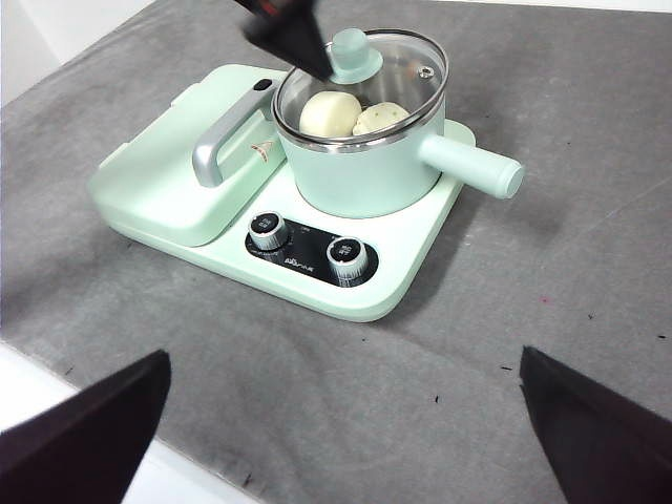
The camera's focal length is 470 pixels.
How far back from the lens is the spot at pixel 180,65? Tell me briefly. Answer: Looking through the camera, the spot at pixel 180,65 is about 0.813 m away.
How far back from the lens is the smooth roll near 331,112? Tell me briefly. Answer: Looking through the camera, the smooth roll near 331,112 is about 0.433 m away.
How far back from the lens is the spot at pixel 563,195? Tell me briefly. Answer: Looking through the camera, the spot at pixel 563,195 is about 0.490 m away.
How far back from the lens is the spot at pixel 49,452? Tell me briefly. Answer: Looking through the camera, the spot at pixel 49,452 is about 0.079 m away.
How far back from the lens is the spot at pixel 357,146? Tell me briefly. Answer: Looking through the camera, the spot at pixel 357,146 is about 0.380 m away.
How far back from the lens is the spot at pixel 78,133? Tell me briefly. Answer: Looking through the camera, the spot at pixel 78,133 is about 0.725 m away.
